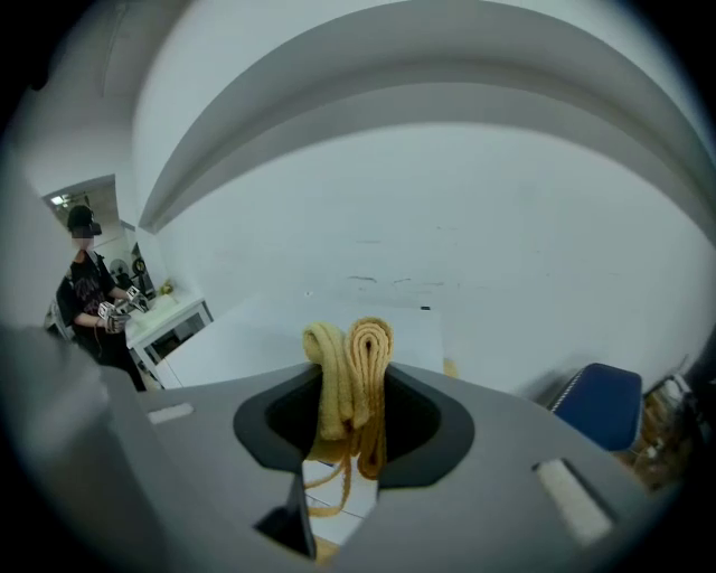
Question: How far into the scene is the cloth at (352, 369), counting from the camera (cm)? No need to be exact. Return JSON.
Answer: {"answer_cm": 9}

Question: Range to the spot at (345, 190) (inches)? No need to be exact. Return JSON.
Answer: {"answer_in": 14}

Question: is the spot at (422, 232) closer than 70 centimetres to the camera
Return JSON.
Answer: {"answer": true}

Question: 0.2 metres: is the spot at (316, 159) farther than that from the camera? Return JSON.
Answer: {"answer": true}

